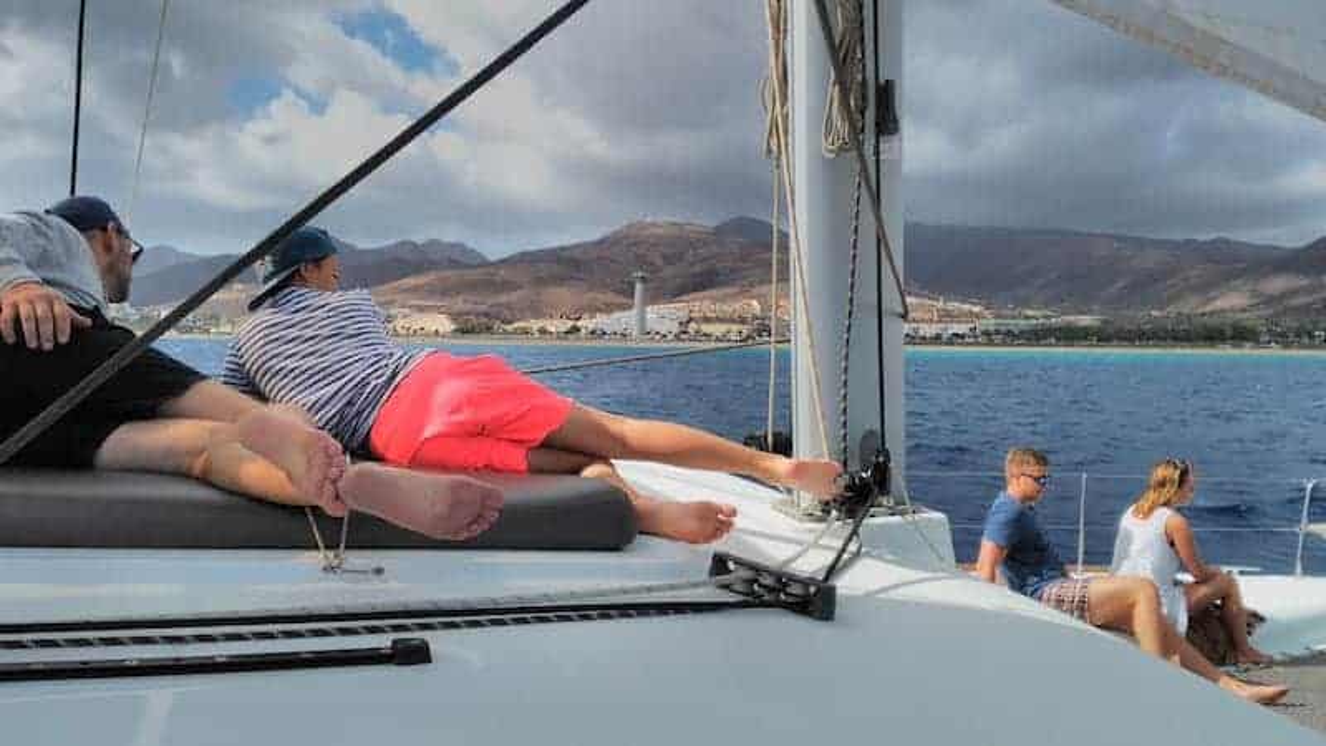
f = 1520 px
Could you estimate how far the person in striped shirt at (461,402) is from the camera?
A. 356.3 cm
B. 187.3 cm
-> A
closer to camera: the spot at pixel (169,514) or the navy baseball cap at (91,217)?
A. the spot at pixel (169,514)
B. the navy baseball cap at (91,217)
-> A
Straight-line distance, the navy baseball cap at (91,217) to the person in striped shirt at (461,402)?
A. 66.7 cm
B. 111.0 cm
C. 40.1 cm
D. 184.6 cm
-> B
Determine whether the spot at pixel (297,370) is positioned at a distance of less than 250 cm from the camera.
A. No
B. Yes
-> A
